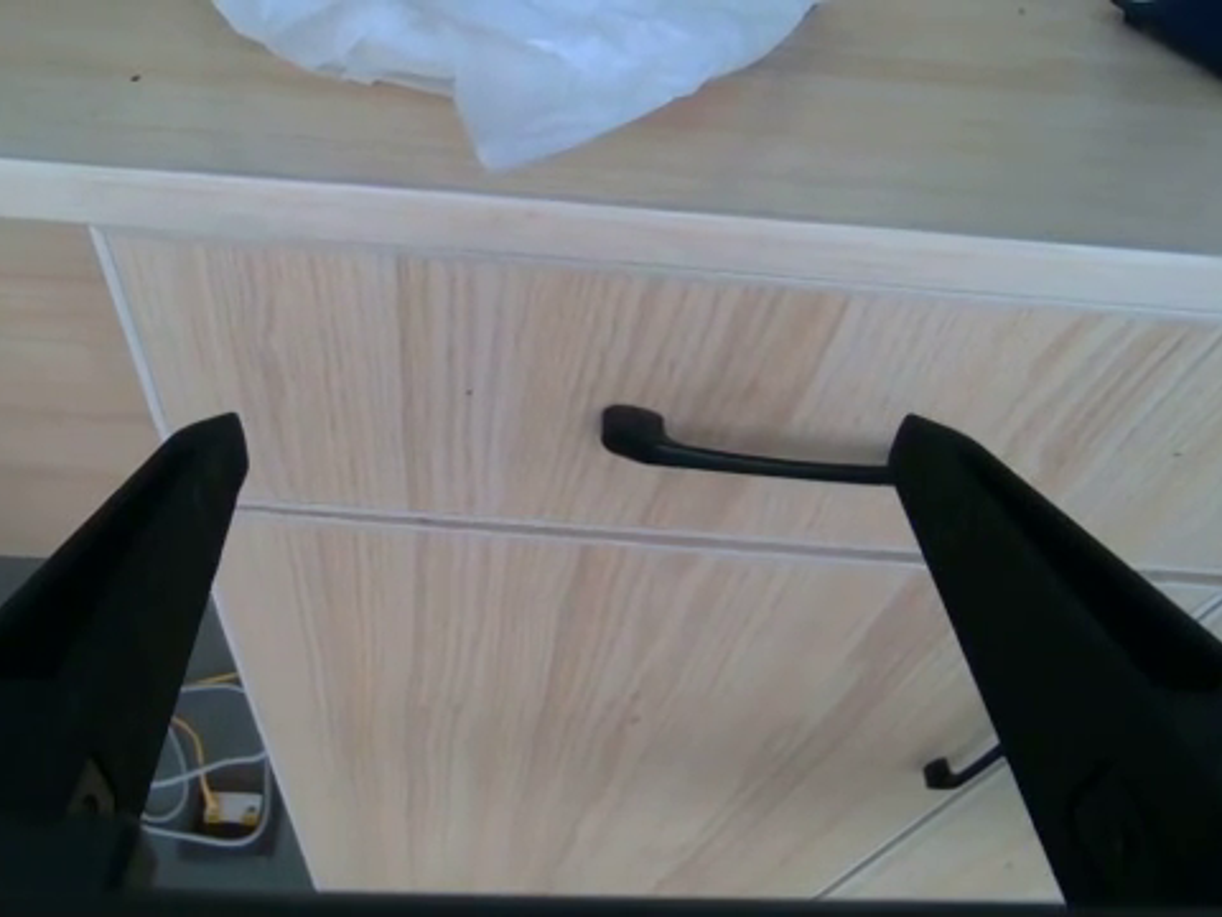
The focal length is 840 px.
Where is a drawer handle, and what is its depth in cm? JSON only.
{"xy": [744, 454], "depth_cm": 31.6}
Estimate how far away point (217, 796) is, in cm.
100.4
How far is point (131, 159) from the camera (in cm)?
24.0
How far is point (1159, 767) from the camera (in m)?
0.075
